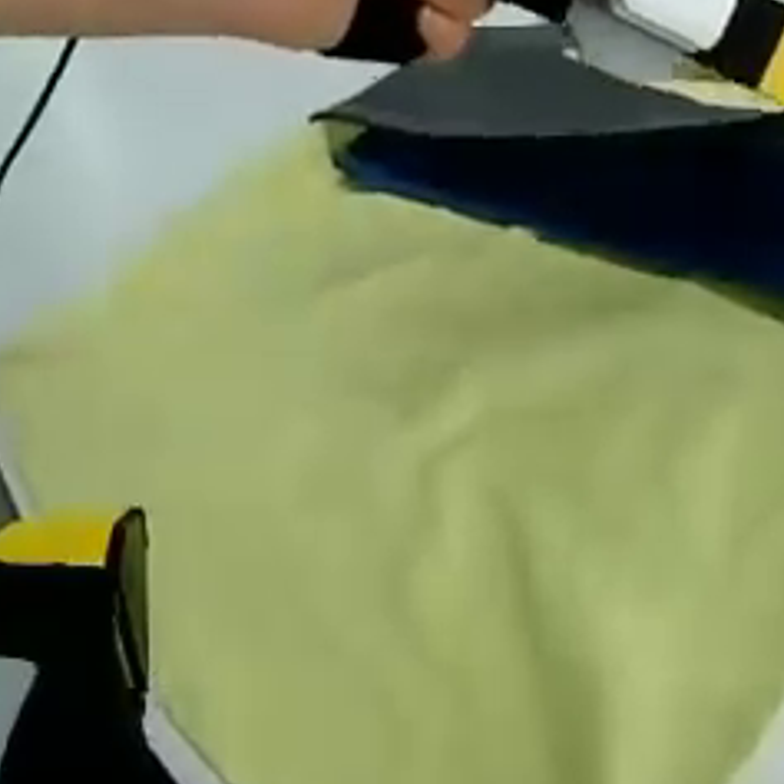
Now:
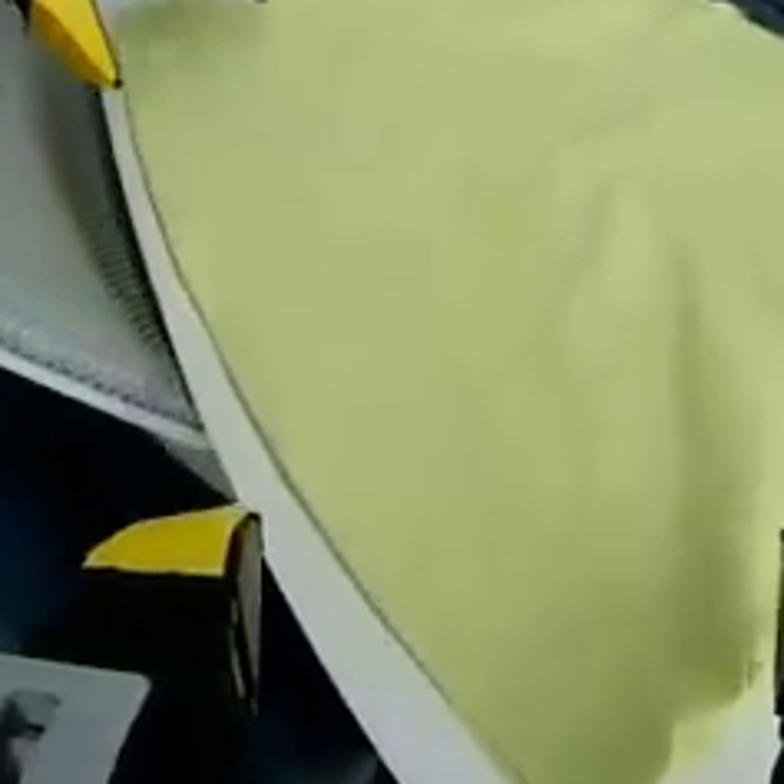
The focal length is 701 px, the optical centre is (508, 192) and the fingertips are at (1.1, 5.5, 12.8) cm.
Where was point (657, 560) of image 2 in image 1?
out of view
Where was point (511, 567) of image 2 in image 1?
out of view
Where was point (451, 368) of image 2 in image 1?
[327, 660]
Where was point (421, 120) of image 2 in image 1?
[258, 429]
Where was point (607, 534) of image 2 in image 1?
[489, 770]
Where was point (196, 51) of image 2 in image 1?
[56, 389]
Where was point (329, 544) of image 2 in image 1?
out of view
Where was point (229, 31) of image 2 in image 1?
[80, 365]
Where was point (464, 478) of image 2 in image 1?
[360, 750]
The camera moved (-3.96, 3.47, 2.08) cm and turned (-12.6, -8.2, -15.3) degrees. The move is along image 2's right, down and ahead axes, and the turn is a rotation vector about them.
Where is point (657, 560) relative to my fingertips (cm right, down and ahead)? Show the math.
Same point in image 1: out of view, so can't triangulate
Estimated depth ~ 13.4 cm
Right of the camera ~ 3.2 cm
Down from the camera ~ 7.9 cm
From the fingertips = (right, down, depth) - fingertips = (3.2, 7.9, 13.4) - (1.1, 5.5, 12.8) = (2.1, 2.4, 0.6) cm
Between the fingers? no
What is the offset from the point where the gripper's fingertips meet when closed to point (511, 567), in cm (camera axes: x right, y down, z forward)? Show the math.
Same point in image 1: out of view, so can't triangulate
Estimated depth ~ 13.7 cm
Right of the camera ~ 0.0 cm
Down from the camera ~ 8.2 cm
From the fingertips = (right, down, depth) - fingertips = (0.0, 8.2, 13.7) - (1.1, 5.5, 12.8) = (-1.1, 2.7, 0.9) cm
Between the fingers? no
